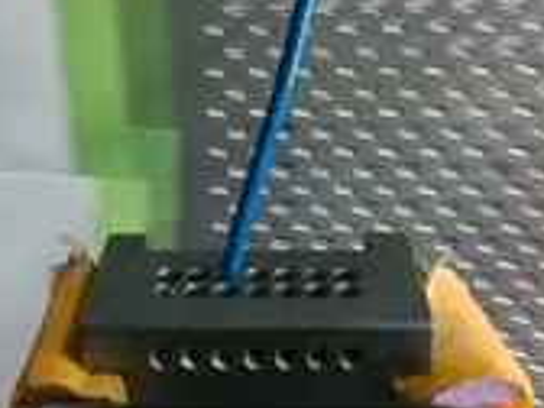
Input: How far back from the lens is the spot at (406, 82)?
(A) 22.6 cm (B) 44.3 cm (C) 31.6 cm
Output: (B) 44.3 cm
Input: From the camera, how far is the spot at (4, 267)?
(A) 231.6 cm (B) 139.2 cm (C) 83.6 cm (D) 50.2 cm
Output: (D) 50.2 cm
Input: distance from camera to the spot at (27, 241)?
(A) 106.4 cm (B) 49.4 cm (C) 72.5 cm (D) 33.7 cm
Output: (B) 49.4 cm
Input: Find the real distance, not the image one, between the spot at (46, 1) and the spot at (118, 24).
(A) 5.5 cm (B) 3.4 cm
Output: (B) 3.4 cm
